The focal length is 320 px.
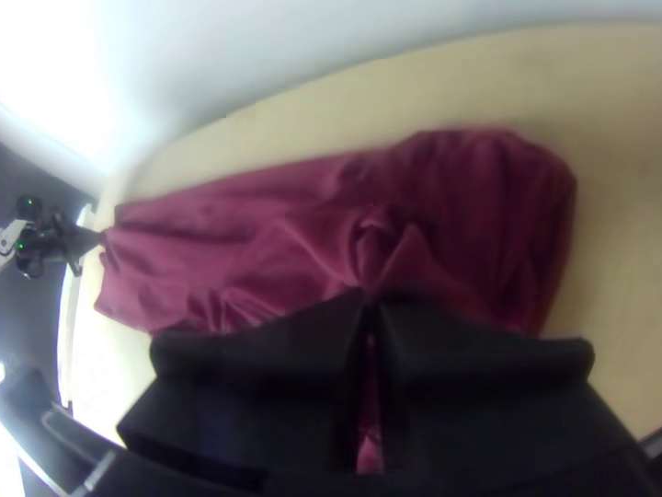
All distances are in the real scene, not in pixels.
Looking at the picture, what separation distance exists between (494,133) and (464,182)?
4.1cm

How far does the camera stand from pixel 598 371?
0.11m

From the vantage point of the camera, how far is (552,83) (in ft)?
0.51

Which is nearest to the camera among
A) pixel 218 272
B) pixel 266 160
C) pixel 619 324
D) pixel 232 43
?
pixel 619 324

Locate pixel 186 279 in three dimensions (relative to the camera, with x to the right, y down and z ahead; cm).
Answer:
(-13.6, 3.1, 27.3)

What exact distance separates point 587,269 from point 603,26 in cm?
21.1

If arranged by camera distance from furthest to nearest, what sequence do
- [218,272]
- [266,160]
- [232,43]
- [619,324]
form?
[232,43], [266,160], [218,272], [619,324]

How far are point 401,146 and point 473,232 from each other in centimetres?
7.5

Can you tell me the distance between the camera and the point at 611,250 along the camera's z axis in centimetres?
11.9

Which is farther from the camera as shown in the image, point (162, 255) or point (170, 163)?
point (170, 163)

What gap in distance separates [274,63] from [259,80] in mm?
48

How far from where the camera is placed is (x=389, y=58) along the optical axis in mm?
245

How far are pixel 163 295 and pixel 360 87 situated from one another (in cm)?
28.0

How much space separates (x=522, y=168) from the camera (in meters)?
0.14

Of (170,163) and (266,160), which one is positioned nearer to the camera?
(266,160)

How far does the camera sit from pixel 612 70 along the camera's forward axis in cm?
12.9

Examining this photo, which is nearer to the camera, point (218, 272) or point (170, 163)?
point (218, 272)

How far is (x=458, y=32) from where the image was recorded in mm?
288

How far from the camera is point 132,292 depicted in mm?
337

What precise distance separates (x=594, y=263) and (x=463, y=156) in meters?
0.10

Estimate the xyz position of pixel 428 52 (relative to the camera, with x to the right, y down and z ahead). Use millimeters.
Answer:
(79, -166, 223)

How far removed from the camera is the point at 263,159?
0.950 feet

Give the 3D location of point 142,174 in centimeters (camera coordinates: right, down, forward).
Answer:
(-34.6, -12.0, 48.6)
